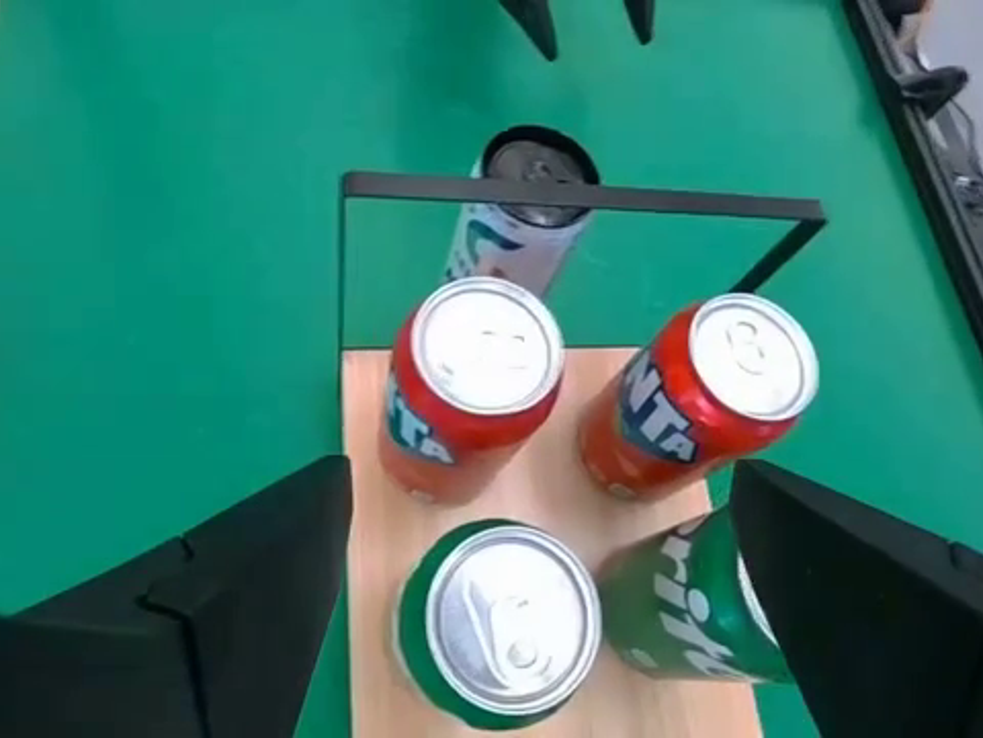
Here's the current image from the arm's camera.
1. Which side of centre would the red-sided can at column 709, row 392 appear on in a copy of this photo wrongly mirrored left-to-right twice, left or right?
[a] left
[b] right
[b]
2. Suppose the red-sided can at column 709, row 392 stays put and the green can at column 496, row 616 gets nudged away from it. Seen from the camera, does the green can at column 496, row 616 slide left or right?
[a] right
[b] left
[b]
